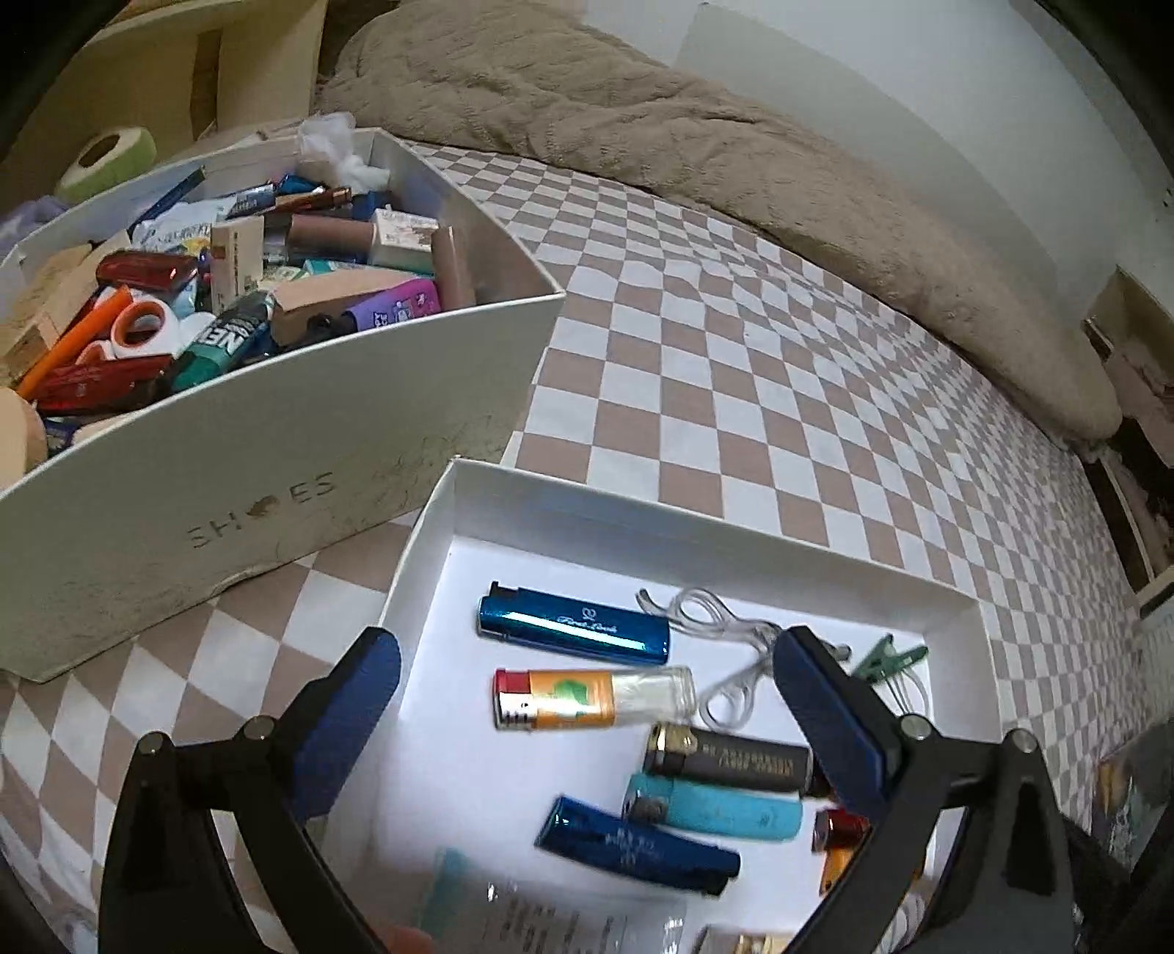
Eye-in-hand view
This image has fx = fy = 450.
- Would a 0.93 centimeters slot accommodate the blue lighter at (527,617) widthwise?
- no
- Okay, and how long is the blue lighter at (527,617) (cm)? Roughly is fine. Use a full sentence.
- Taking its longest dimension, the blue lighter at (527,617) measures about 8 centimeters.
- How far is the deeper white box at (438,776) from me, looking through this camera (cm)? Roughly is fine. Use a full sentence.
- The camera depth at the deeper white box at (438,776) is 14 centimeters.
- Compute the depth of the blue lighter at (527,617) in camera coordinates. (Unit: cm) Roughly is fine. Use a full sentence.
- The blue lighter at (527,617) appears at a camera distance of 17 centimeters.
